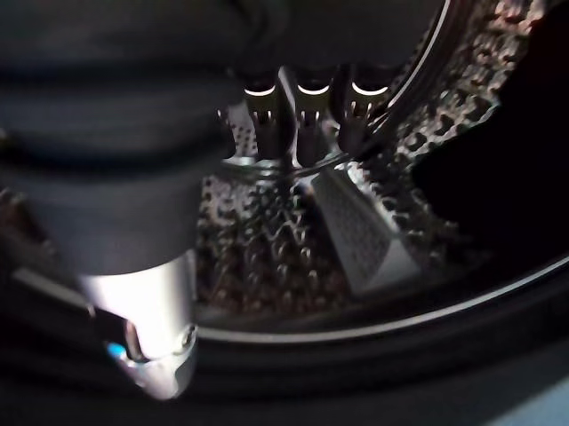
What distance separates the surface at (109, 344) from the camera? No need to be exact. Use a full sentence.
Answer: The surface at (109, 344) appears at a camera distance of 8 centimetres.
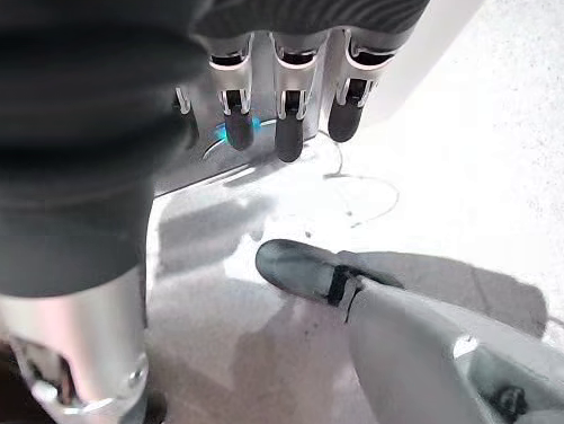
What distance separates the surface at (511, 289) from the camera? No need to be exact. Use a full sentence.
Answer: The surface at (511, 289) appears at a camera distance of 53 centimetres.
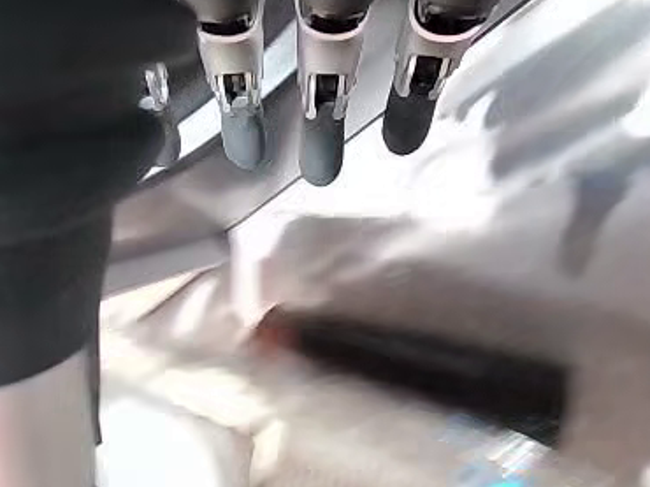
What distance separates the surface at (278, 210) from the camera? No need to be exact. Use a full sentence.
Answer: The surface at (278, 210) appears at a camera distance of 69 centimetres.
